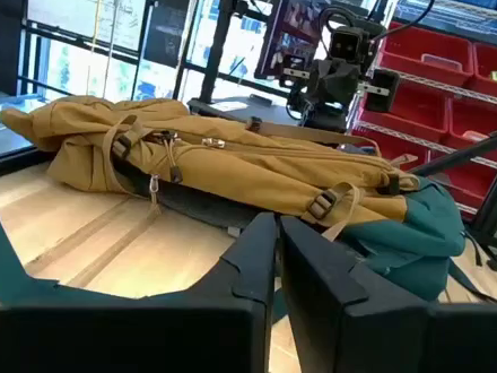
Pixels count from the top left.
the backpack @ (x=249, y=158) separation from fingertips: 13.1 inches
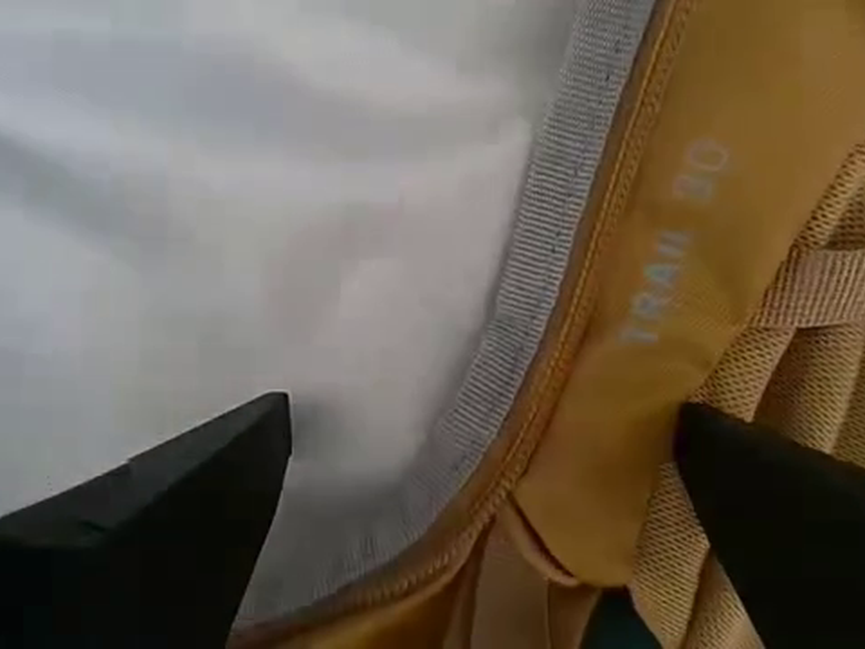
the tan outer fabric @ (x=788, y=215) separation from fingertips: 2.4 inches
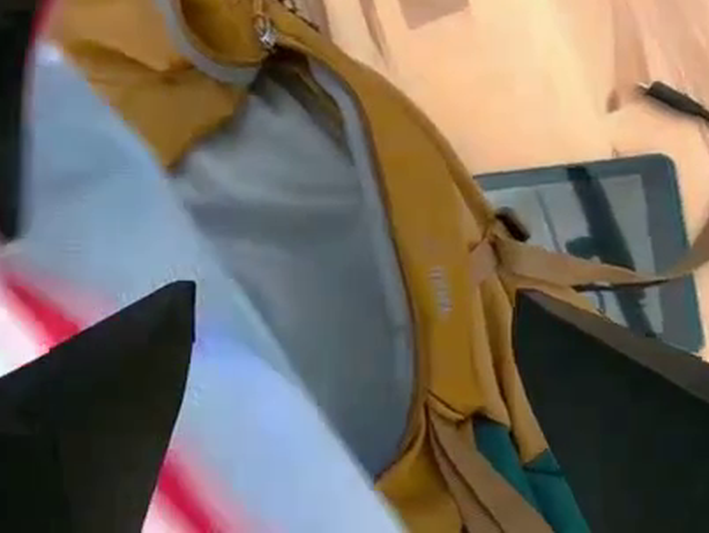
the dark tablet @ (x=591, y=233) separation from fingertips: 10.4 inches
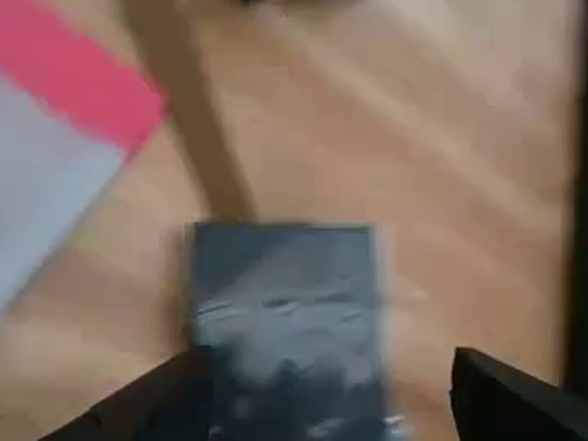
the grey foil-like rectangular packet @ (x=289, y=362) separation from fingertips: 1.6 inches
